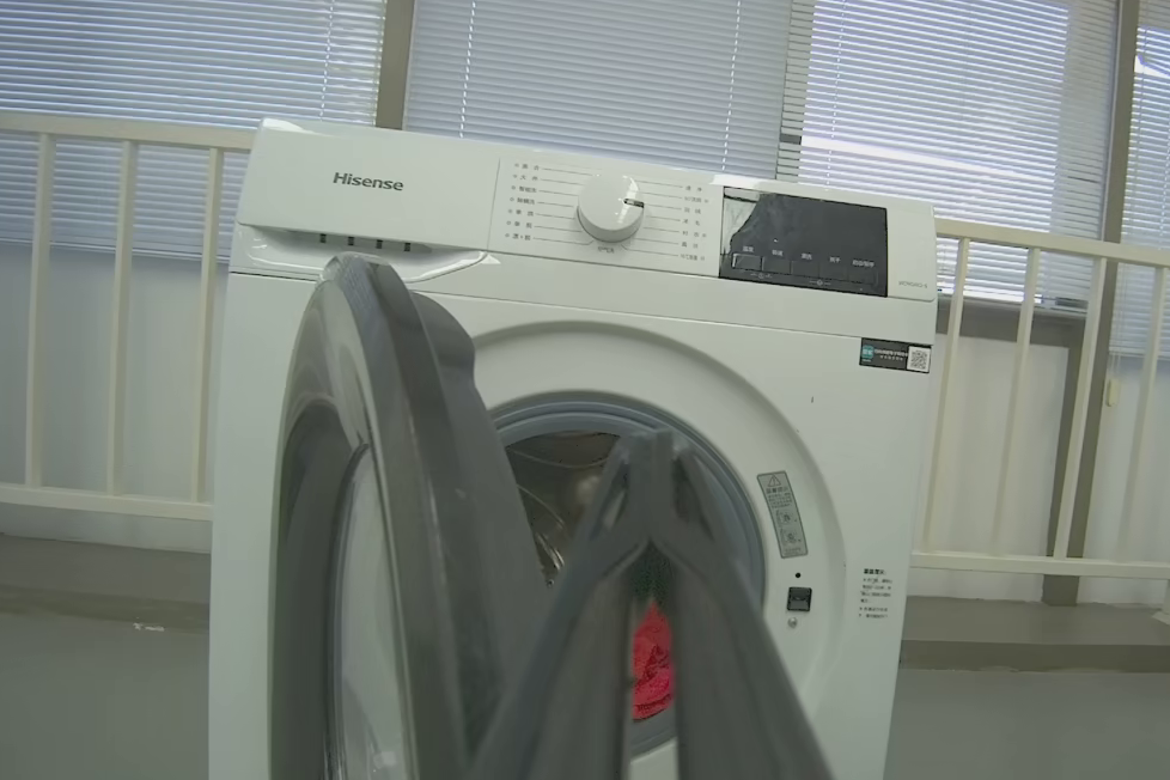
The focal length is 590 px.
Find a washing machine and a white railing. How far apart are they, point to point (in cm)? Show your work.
Washing machine: at (654, 297), depth: about 47.7 cm
White railing: at (989, 552), depth: about 137.0 cm
Difference across the image: about 94.1 cm
Depth difference = 137.0 - 47.7 = 89.3 cm
Straight-line distance = sqrt(difference across the image^2 + depth difference^2) = sqrt(94.1^2 + 89.3^2) = 129.7 cm
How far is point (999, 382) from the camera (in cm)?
134.8
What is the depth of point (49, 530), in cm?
115.5
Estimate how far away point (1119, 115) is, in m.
1.390
